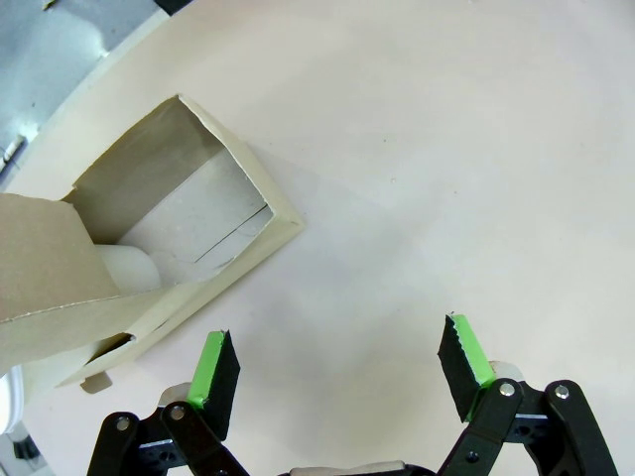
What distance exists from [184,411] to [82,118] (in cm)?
31.9

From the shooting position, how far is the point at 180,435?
0.259 ft

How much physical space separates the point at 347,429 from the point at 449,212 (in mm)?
168

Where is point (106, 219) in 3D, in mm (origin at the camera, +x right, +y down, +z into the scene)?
(-147, -17, 222)

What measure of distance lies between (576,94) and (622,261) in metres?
0.137

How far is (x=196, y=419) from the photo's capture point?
3.32 inches

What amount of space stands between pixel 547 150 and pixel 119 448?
29.3 centimetres

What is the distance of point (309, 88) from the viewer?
0.819 ft

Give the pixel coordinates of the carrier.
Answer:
[198,288]

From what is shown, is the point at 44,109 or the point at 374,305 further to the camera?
the point at 44,109

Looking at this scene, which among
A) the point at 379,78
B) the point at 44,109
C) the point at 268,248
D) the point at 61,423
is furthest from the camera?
the point at 44,109

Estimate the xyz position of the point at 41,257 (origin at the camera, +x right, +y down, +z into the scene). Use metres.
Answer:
(-0.115, 0.006, 0.118)

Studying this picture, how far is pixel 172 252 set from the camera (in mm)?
258

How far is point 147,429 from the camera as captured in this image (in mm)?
86

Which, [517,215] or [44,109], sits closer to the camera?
[517,215]

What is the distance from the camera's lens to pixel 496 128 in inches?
8.97

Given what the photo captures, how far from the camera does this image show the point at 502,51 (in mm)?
229

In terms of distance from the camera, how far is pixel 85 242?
6.26 inches
